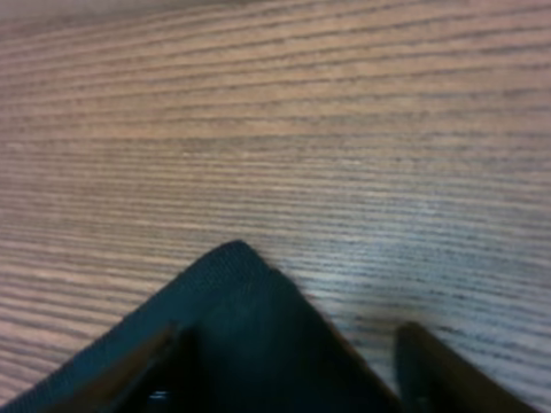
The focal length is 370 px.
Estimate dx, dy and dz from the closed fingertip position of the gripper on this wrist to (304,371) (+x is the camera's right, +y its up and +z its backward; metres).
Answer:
(0.004, -0.010, -0.006)

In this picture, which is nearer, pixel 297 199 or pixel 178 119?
pixel 297 199

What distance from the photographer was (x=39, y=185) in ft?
0.54

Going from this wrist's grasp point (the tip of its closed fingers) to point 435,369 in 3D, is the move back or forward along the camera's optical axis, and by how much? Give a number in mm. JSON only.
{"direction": "back", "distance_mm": 27}

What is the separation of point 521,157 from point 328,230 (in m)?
0.06

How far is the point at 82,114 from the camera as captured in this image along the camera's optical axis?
0.17 m

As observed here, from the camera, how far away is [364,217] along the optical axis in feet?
0.39

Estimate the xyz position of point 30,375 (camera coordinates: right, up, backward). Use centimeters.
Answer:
(-8.3, -5.7, -12.9)

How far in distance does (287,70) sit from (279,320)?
99 mm

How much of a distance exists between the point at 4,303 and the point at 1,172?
6.4 centimetres

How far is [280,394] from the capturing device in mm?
100

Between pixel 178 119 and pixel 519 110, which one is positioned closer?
pixel 519 110

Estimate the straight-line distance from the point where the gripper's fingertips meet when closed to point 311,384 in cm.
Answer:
1.5

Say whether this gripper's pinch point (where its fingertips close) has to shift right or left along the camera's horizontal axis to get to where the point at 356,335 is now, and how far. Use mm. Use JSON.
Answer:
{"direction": "right", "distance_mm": 19}

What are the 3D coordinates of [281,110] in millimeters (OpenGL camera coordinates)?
(3, 37, -145)

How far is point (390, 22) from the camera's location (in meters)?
0.15

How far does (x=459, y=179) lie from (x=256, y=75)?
9.0 cm

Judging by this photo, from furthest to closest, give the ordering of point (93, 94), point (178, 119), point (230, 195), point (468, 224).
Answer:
point (93, 94), point (178, 119), point (230, 195), point (468, 224)

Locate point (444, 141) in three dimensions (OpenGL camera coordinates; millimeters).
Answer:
(56, 22, -121)

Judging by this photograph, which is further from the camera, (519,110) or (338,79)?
(338,79)

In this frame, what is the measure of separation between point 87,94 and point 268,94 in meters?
0.09

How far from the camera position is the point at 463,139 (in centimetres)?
12.0

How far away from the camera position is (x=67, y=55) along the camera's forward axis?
0.645 ft

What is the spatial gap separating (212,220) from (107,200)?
1.90 inches

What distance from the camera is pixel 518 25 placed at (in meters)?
0.13

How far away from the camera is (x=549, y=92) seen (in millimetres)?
118

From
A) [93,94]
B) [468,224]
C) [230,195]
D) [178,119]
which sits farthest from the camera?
[93,94]
